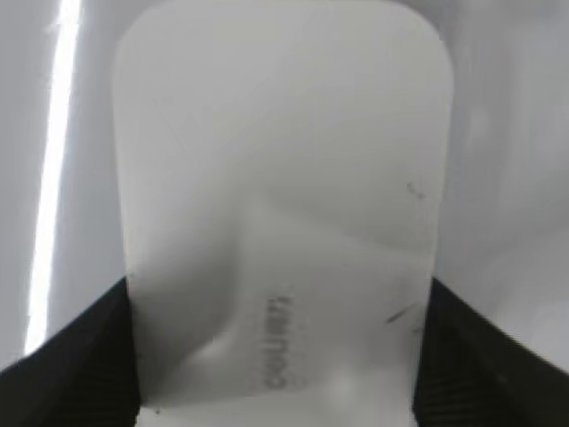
(1) Please identify which of the surface at (350, 222) and the surface at (64, 47) is nearest the camera.
Solution: The surface at (350, 222)
(2) how far away is the eraser at (282, 208) from the camera in this shot
[cm]
Solution: ~9.5 cm
(3) the camera and the surface at (430, 331) less than 20 cm apart? Write 1 for yes and 0 for no.
Solution: 1
(4) The surface at (316, 36): more than 6 cm from the lens or not? Write 1 for yes and 0 for no.
Solution: 1
(5) is the camera less than 5 cm away from the surface at (455, 169)
Write 1 for yes and 0 for no.
Solution: 0
(6) From the camera, how far is the surface at (339, 133)? [cm]
Solution: ~9.0 cm
(7) Could you work out the distance between the surface at (430, 331) and the surface at (455, 169)? [cm]
Solution: ~4.7 cm
